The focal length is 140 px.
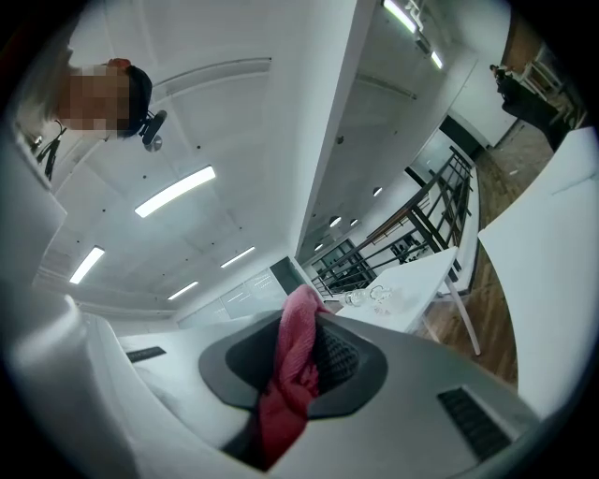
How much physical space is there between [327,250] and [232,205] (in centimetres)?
511.1

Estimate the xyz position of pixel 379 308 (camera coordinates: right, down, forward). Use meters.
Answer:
(0.302, 0.266, 0.446)

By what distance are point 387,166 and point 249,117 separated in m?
5.849

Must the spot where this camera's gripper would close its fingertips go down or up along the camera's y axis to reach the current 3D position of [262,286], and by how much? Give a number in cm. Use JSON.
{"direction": "down", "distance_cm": 176.1}

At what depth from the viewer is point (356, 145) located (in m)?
3.585

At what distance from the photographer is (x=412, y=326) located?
294 mm

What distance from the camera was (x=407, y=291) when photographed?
0.445 meters

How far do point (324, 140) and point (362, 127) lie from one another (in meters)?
2.956

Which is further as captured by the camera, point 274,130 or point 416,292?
point 274,130

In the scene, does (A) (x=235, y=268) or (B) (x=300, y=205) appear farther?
(A) (x=235, y=268)

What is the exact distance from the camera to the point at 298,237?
159.09 inches

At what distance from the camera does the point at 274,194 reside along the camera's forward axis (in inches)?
142.18

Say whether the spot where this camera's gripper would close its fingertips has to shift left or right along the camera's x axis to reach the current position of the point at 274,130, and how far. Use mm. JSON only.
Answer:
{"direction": "left", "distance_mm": 389}

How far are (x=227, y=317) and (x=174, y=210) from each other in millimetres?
3884

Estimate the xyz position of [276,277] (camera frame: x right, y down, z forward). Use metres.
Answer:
(-0.833, 1.579, 5.282)

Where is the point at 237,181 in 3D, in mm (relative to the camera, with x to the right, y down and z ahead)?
(-1346, -1230, 2858)

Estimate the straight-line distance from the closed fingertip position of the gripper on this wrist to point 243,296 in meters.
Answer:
5.342

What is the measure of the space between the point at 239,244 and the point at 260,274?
1.398 meters

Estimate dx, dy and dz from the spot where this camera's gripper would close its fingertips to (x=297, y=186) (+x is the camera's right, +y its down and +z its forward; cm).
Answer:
(-1.1, -98.0, 242.1)

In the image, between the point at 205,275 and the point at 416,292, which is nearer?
the point at 416,292

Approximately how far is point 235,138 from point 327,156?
5.408ft

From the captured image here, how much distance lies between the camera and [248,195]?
3.405 metres

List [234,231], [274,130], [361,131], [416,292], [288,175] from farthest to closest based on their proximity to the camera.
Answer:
[234,231] > [361,131] > [288,175] > [274,130] > [416,292]

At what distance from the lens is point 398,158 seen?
4.821 metres

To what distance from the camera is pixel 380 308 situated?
1.450ft

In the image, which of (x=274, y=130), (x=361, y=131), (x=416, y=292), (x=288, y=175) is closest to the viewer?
(x=416, y=292)

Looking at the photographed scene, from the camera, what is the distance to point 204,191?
256.7 centimetres
